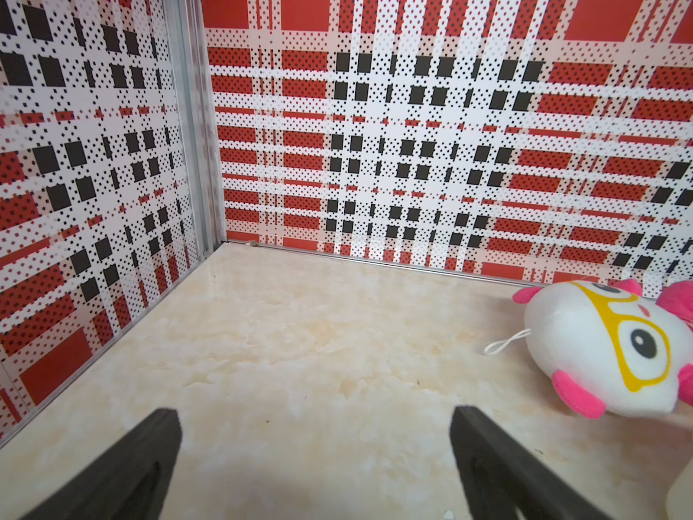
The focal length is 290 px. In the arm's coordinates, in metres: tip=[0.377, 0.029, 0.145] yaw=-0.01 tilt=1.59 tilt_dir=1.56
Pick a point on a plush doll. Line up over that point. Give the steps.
Plush doll: pixel (613, 352)
Where the gripper would land: below the picture
Error right in the picture ≈ 0.251 m
Error up in the picture ≈ 0.122 m
Picture right, in the arm's axes = (cos(yaw), sin(yaw)) = (cos(-0.01), sin(-0.01)) = (1.000, -0.010)
Picture up, in the arm's axes = (-sin(yaw), cos(yaw)) = (0.010, 1.000)
Move = error right * picture right + error up * picture up = 0.251 * (1.000, -0.010) + 0.122 * (0.010, 1.000) = (0.252, 0.119) m
Goal = tip + move = (0.377, 0.029) + (0.252, 0.119) = (0.629, 0.148) m
Length of the move = sqrt(0.252^2 + 0.119^2) = 0.279 m
Already lined up (within 0.02 m)? 0.279 >= 0.02, so no
